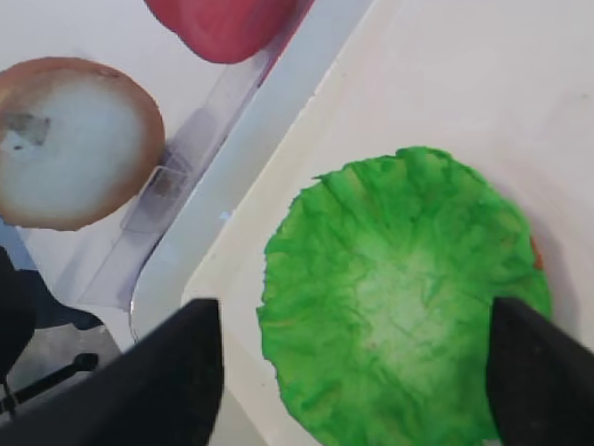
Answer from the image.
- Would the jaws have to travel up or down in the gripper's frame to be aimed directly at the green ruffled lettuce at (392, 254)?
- Down.
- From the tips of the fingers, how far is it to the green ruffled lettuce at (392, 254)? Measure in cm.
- 10.0 centimeters.
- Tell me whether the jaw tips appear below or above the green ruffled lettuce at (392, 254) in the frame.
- Below.
